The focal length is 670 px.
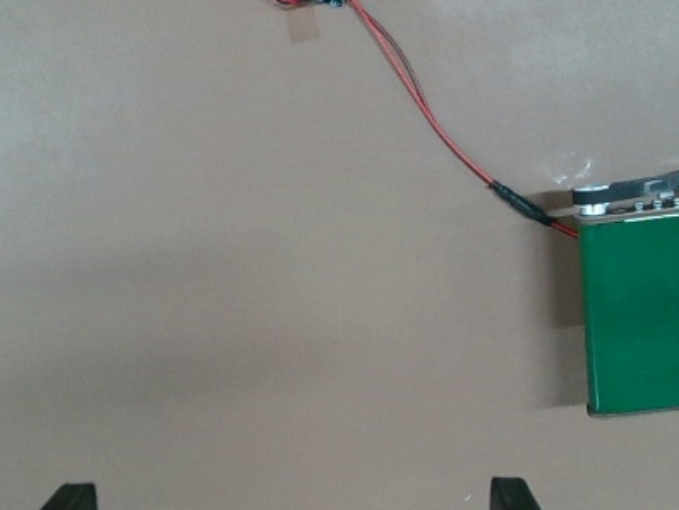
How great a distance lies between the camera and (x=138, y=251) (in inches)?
22.43

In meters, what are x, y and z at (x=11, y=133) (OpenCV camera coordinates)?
(-0.276, -0.102, 0.553)

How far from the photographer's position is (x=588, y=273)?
0.493 meters

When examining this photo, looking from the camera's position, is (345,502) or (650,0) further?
(345,502)

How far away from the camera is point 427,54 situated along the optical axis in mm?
531

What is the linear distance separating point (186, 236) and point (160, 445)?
19.5 centimetres

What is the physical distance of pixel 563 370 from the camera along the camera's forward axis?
576mm

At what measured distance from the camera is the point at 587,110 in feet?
1.755

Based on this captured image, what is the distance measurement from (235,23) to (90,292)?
0.261 m

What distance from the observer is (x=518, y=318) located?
56.9 centimetres

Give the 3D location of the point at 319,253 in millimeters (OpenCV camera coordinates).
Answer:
(-17, -1, 564)

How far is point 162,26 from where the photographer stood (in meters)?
0.534

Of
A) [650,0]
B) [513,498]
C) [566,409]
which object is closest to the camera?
[513,498]

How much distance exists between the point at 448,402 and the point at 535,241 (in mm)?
160

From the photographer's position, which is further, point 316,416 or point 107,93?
point 316,416

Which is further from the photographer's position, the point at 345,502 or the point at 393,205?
the point at 345,502

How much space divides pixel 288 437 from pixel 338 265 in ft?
0.535

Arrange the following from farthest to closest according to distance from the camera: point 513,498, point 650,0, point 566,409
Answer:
point 566,409 > point 650,0 > point 513,498

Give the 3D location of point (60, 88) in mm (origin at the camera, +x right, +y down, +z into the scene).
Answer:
(-230, -138, 545)

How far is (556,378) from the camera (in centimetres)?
57.8

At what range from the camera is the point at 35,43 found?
1.768ft

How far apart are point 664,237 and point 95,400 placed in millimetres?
492

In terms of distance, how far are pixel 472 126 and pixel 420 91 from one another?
50 mm
